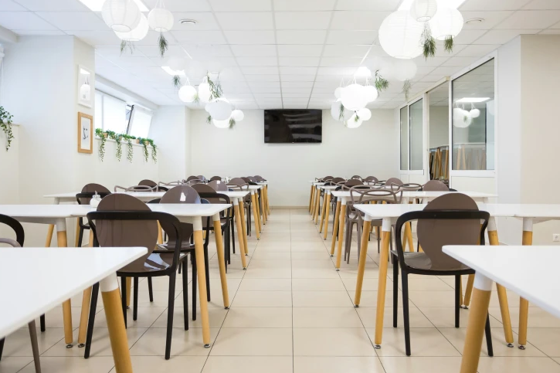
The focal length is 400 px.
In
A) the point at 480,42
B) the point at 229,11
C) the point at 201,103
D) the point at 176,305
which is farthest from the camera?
the point at 201,103

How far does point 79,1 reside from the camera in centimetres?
425

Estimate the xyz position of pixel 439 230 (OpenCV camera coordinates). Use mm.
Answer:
(822, 226, 2066)

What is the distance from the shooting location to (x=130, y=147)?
8538 millimetres

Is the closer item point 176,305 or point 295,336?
point 295,336

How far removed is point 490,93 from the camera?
607 centimetres

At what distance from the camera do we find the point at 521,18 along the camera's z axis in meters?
4.58

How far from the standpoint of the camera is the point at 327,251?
4.97 meters

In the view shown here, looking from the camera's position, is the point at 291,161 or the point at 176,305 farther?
the point at 291,161

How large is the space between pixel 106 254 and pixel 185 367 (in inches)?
43.5

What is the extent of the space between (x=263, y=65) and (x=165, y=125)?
16.4 ft

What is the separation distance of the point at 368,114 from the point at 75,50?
5.02 m

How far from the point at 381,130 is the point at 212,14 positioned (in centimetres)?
770

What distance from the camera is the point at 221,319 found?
2.67 m

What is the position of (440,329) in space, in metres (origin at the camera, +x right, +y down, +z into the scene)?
(0.99, 0.88, 2.48)

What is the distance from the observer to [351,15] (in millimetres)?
4558

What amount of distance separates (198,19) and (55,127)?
8.11ft

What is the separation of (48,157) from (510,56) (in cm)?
635

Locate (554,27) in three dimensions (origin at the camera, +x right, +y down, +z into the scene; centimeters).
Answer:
(333, -193, 486)

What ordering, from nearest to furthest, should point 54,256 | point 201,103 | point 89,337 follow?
point 54,256 < point 89,337 < point 201,103

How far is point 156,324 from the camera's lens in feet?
8.52

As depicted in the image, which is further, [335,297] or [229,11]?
[229,11]

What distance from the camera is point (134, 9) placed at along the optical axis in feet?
9.92
